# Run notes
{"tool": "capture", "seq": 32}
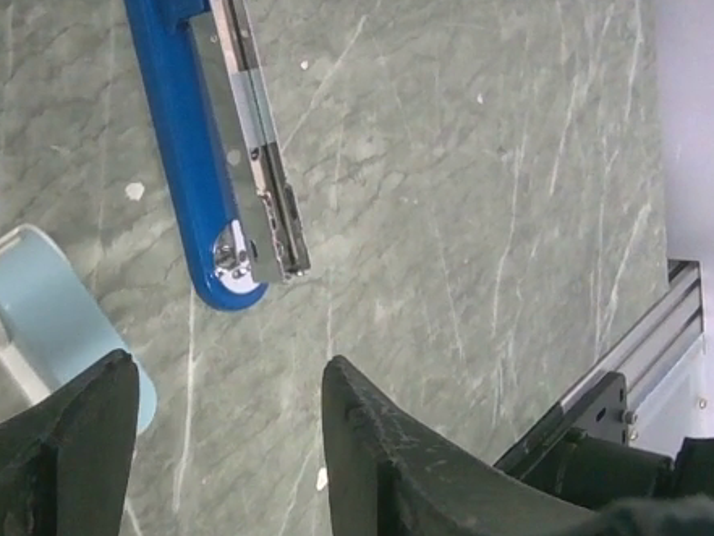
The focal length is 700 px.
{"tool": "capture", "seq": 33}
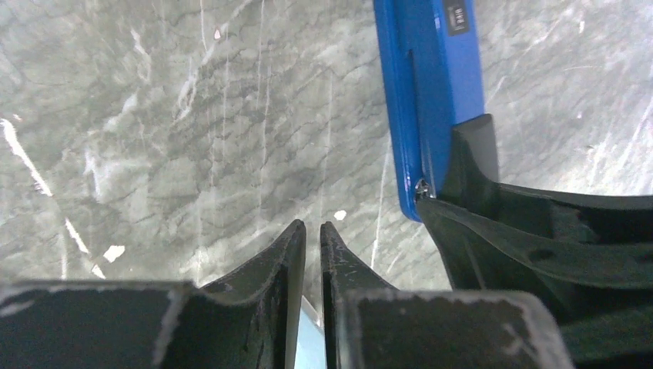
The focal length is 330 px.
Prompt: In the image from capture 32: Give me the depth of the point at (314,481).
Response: About 31.4 centimeters.

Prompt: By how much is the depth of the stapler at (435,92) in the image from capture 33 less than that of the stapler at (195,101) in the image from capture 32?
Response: 7.5 centimeters.

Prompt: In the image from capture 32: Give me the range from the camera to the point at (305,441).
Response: About 30.8 centimeters.

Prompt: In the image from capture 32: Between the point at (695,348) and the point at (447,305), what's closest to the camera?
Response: The point at (447,305).

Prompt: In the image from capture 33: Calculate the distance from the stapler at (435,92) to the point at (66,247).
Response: About 17.7 centimeters.

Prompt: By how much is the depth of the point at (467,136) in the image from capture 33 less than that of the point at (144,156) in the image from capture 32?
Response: 8.3 centimeters.

